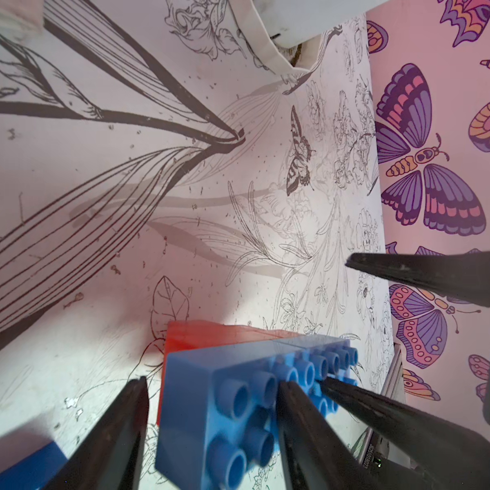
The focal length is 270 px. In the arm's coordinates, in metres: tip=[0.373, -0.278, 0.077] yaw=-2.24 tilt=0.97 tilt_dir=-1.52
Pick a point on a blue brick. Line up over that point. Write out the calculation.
Blue brick: pixel (217, 415)
Going straight down, the gripper lands at: (215, 396)
Offset right in the image ≈ -0.015 m
Offset up in the image ≈ 0.004 m
Image right, in the arm's axes = (cos(yaw), sin(yaw)) = (cos(-2.24), sin(-2.24)) = (-0.620, -0.784)
Image up, in the arm's axes = (-sin(yaw), cos(yaw)) = (0.784, -0.620)
Move = offset right × image right + offset up × image up = -0.015 × (-0.620, -0.784) + 0.004 × (0.784, -0.620) = (0.012, 0.009) m
Target = tip + move = (0.373, -0.278) + (0.012, 0.009) = (0.385, -0.269) m
Length of the move = √(0.012² + 0.009²) = 0.015 m
Already lined up (within 0.02 m)? 0.015 < 0.02, so yes
